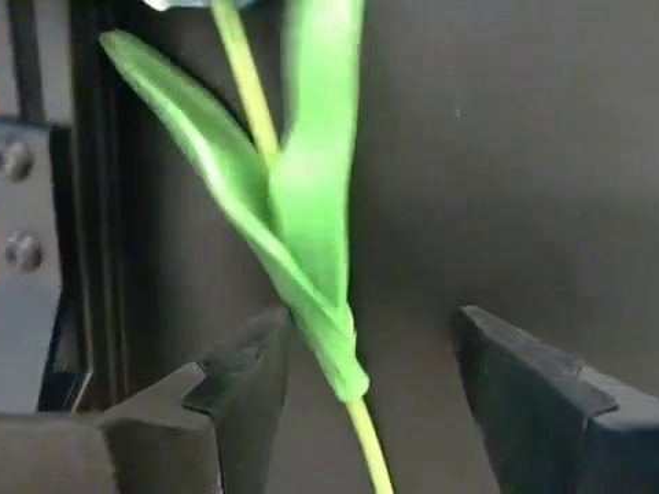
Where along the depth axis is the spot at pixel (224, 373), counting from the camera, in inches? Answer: About 2.8 in.
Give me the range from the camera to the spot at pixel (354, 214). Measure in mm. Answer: Maybe 108 mm.
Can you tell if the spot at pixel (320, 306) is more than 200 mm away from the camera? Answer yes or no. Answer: No.
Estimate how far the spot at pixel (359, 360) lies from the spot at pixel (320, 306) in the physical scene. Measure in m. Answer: approx 0.024 m
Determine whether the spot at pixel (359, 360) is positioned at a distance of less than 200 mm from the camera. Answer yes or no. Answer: Yes.
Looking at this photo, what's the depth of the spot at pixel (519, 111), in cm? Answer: I'd estimate 9.4 cm.
